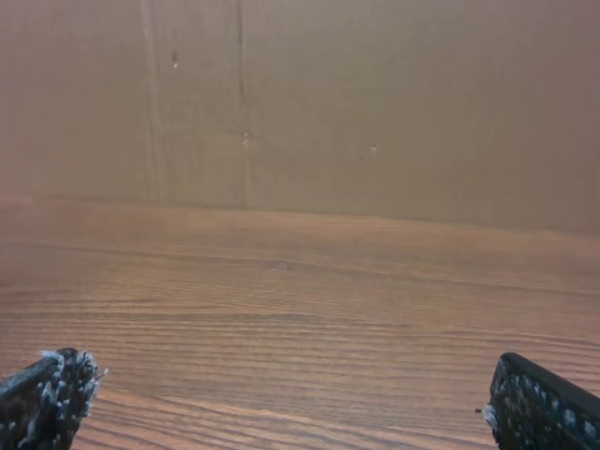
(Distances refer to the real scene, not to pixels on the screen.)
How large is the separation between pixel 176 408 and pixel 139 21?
0.518 m

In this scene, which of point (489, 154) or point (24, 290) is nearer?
point (24, 290)

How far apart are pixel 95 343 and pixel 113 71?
0.420 m

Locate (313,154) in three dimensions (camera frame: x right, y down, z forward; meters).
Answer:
(0.020, -0.106, 0.607)

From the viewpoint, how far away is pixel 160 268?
48.9 cm

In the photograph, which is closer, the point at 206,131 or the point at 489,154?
the point at 489,154

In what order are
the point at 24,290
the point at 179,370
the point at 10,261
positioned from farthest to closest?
1. the point at 10,261
2. the point at 24,290
3. the point at 179,370

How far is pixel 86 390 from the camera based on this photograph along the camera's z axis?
0.091 m

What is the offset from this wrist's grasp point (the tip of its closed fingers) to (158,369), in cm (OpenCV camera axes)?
(-12.0, 8.8, 24.8)

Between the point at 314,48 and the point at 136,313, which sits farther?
the point at 314,48

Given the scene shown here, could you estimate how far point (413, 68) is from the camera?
54.1 centimetres

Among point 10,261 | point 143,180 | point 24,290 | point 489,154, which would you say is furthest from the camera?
point 143,180

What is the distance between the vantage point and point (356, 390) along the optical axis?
0.326 m

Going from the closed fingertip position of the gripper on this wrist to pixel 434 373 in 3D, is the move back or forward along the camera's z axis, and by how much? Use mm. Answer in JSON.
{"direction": "forward", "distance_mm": 247}

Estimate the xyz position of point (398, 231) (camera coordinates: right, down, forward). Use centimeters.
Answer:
(14.1, 1.0, 58.4)

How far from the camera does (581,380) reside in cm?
33.7

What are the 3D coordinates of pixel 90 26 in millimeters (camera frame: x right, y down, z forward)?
(-304, -288, 579)

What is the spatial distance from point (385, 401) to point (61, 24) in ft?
2.152

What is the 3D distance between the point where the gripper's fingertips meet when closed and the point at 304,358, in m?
0.275

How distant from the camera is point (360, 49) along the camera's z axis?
542 millimetres

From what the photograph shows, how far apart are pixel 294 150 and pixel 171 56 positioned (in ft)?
0.728

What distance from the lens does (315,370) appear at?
0.345 metres

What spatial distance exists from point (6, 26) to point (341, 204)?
571 mm

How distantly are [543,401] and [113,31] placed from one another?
0.670 metres

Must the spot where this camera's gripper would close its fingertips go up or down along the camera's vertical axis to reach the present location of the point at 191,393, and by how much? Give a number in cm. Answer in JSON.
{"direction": "down", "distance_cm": 9.9}

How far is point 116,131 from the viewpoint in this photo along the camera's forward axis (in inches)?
25.12

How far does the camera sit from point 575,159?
558 millimetres
